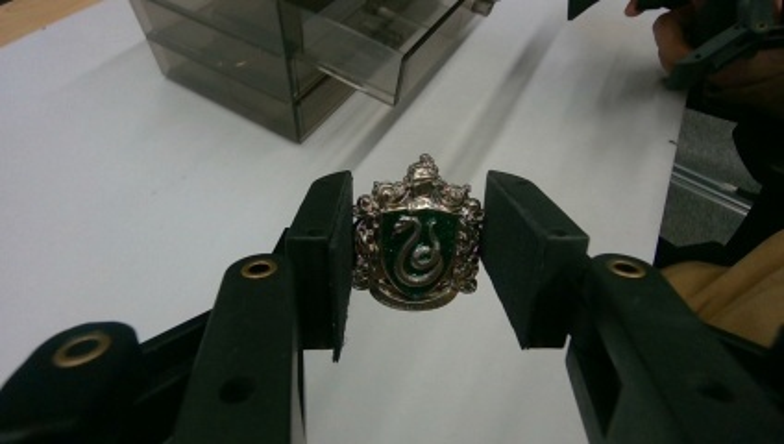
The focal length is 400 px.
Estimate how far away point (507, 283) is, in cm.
9.0
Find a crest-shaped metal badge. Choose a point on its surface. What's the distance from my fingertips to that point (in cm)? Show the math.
Where the fingertips would meet: pixel (427, 229), depth ~ 11.2 cm
Crest-shaped metal badge: pixel (416, 215), depth ~ 9.1 cm
Ahead = object depth - fingertip depth = 9.1 - 11.2 = -2.1 cm
Right of the fingertips ~ -0.4 cm
Down from the fingertips ~ -0.3 cm
Straight-line distance = sqrt(ahead**2 + right**2 + down**2) = sqrt((-2.1)**2 + (-0.4)**2 + (-0.3)**2) = 2.2 cm
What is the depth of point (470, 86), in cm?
34.4
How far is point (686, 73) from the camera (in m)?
0.24
